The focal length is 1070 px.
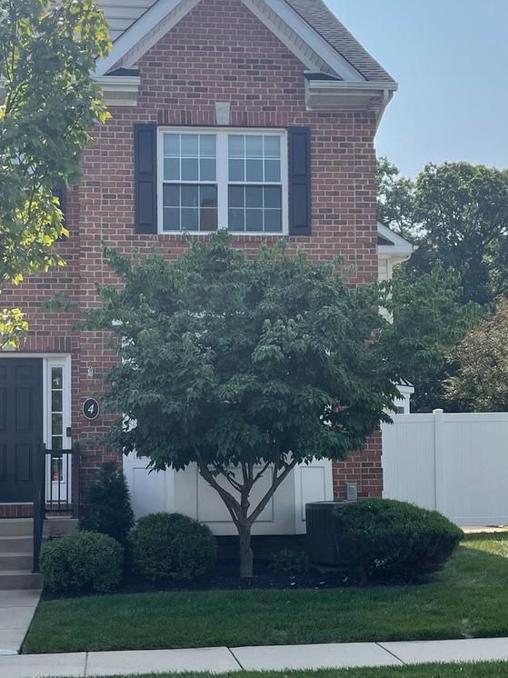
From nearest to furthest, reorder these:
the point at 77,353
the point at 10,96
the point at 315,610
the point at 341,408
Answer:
the point at 10,96 → the point at 315,610 → the point at 341,408 → the point at 77,353

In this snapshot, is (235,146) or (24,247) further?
(235,146)

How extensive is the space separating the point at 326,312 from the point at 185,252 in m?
2.79

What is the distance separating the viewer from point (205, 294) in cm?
1228

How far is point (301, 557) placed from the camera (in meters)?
13.2

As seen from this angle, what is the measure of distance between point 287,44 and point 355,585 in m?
7.91

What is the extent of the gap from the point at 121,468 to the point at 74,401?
1200 millimetres

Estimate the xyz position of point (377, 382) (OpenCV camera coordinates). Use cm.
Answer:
(145, 51, 1264)

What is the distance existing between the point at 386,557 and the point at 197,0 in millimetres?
8423

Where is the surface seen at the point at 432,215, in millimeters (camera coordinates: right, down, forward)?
(9698, -6706, 59246)

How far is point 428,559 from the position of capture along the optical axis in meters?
12.1

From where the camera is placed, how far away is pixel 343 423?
1246 centimetres

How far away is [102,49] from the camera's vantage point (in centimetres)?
780

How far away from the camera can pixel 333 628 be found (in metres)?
9.88

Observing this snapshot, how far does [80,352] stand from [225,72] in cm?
453

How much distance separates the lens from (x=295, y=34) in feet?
51.1

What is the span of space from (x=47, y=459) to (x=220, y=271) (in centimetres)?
422

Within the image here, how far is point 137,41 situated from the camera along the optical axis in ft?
49.9

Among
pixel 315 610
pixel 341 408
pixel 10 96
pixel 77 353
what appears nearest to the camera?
pixel 10 96

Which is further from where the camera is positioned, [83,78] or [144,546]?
[144,546]

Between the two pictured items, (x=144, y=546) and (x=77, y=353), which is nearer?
(x=144, y=546)

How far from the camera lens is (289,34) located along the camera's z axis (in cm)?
1561

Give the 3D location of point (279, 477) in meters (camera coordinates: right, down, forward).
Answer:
(0.30, 1.68, 12.88)
